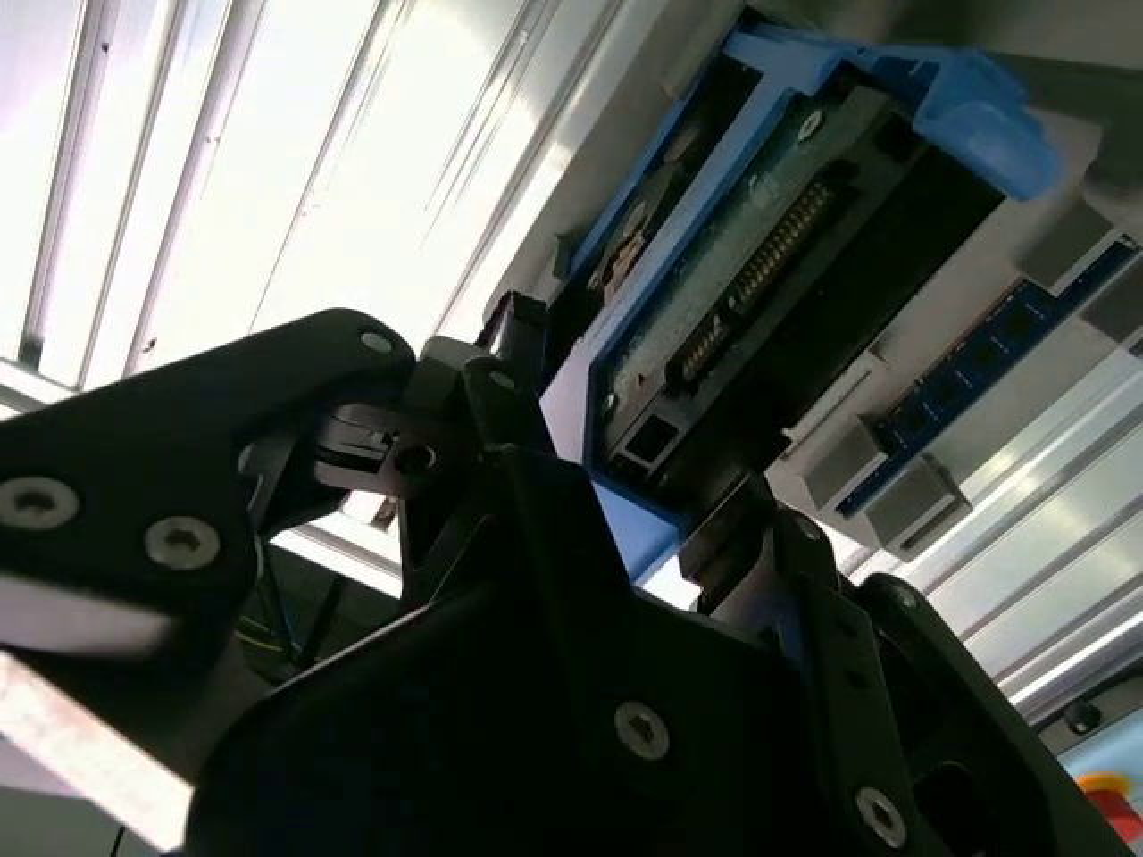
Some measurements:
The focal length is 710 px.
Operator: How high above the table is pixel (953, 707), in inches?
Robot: 7.5 in
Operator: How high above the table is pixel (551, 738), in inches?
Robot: 8.5 in
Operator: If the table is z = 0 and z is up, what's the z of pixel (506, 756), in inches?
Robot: 8.5 in
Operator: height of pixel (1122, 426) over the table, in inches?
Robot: 0.0 in
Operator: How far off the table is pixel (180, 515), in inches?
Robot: 8.0 in
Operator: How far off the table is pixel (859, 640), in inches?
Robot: 7.5 in
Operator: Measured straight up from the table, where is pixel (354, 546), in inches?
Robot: 0.0 in
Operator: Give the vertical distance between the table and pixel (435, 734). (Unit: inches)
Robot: 8.5 in
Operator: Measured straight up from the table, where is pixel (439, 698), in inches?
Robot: 8.4 in
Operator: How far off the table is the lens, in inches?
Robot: 10.0 in
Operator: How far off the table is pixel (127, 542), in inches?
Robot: 8.2 in
